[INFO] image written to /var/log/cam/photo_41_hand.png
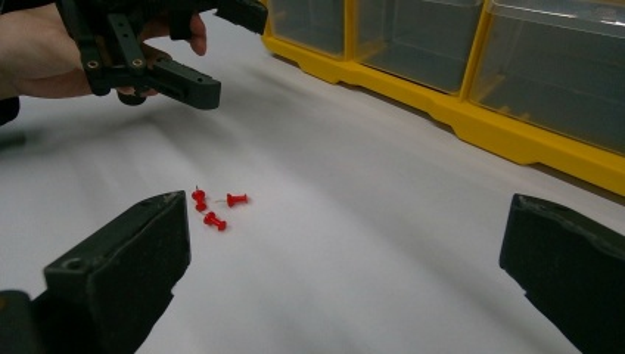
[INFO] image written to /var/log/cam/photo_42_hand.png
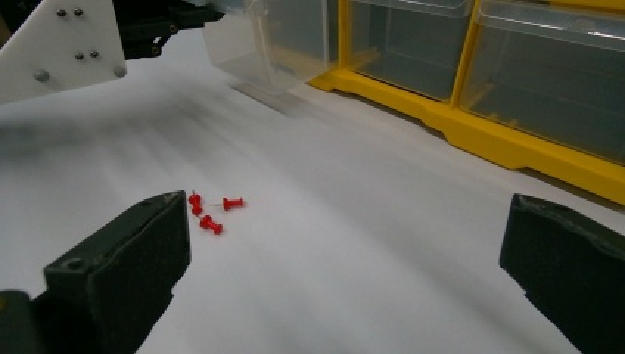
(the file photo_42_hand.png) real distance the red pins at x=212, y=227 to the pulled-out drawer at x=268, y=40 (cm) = 16
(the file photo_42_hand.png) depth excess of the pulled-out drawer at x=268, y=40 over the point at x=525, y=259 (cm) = 18
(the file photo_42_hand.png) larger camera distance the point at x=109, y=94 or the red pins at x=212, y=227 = point at x=109, y=94
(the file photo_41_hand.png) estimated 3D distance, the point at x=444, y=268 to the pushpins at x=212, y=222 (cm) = 14
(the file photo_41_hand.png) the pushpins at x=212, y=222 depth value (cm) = 21
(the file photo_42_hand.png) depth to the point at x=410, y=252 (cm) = 19
